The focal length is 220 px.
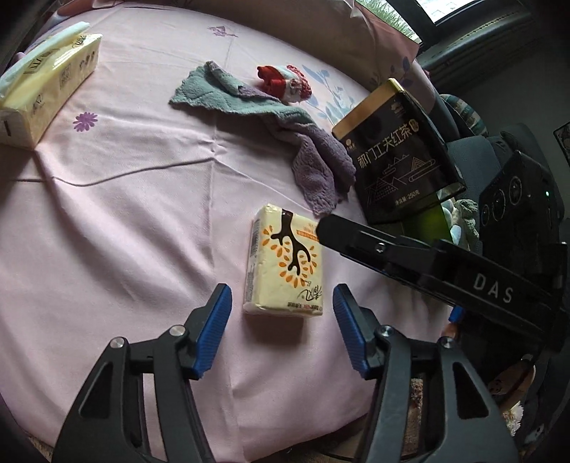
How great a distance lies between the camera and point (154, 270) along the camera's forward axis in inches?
4.48

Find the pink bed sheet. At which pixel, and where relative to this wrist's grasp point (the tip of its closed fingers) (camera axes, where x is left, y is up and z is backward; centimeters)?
(107, 232), offset (11.0, 3.5, 2.8)

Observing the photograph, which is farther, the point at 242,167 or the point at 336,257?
the point at 336,257

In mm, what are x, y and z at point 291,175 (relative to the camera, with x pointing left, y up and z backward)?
(-6, 56, -206)

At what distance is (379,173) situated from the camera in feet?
0.743

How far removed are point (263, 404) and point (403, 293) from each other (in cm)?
21.3

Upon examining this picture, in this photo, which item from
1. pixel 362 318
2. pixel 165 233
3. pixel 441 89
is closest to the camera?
pixel 362 318

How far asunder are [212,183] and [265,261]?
74 mm

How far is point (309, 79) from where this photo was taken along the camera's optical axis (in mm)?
315

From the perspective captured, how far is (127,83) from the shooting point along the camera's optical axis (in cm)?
13.3

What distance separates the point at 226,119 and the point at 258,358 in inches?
8.08

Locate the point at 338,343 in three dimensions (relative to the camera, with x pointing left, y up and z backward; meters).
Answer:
(-0.046, -0.095, -0.166)

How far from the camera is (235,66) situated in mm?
222

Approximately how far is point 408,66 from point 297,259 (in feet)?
2.305

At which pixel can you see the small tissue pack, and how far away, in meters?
[283,264], 0.137 meters

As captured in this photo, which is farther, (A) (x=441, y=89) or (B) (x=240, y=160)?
(A) (x=441, y=89)

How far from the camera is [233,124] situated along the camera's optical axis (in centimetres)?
18.8

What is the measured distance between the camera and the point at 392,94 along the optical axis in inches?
7.55

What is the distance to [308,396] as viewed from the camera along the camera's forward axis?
13.4cm
